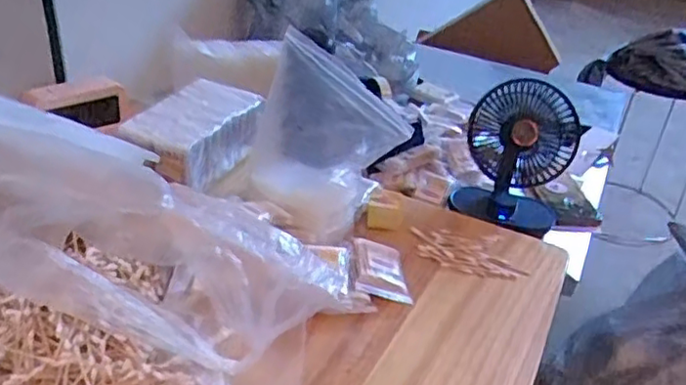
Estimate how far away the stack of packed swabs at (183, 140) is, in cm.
88.7
